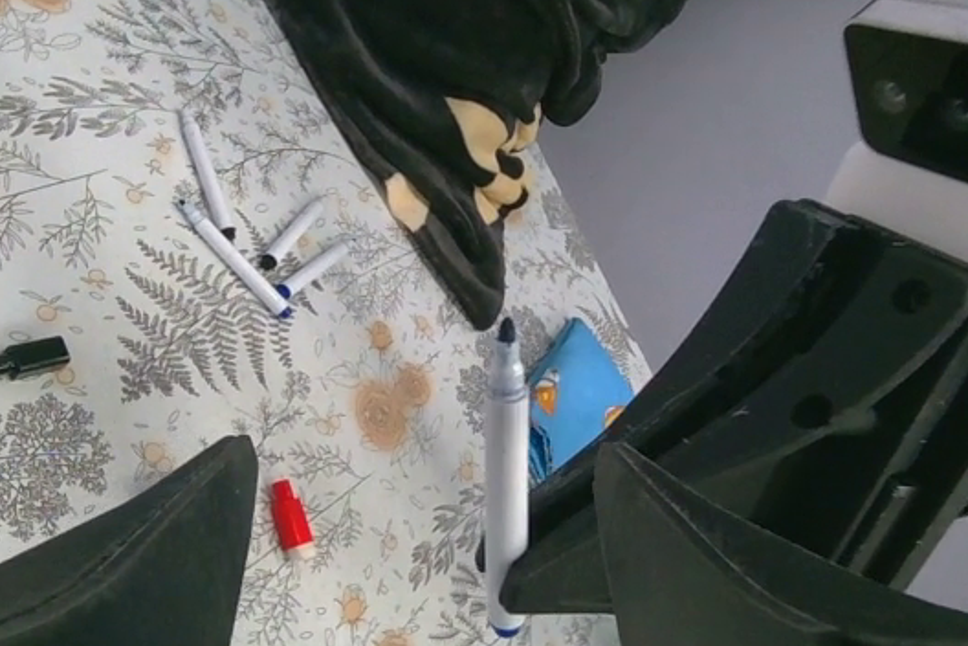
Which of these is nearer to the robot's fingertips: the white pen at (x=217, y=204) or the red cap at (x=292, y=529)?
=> The red cap.
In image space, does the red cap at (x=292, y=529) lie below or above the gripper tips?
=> Below.
